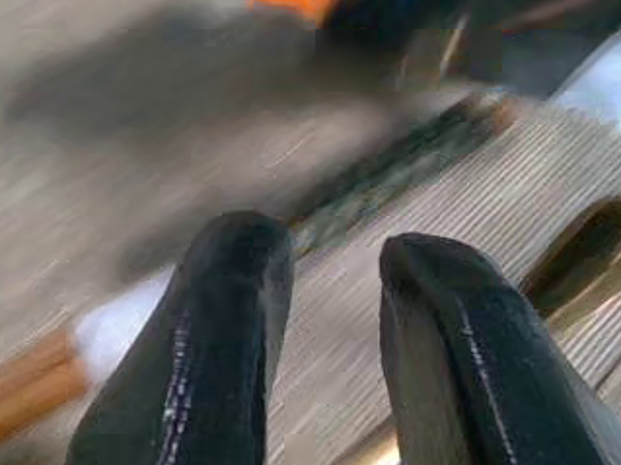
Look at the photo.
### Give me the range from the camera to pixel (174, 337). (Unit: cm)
7.3 centimeters.

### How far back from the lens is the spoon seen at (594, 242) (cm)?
17.2 centimeters.

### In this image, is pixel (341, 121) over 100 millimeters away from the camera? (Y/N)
Y.

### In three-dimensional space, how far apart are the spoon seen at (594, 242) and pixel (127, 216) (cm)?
10.6 centimeters.

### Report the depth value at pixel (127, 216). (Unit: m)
0.187 meters.

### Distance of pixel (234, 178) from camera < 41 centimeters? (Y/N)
Y.

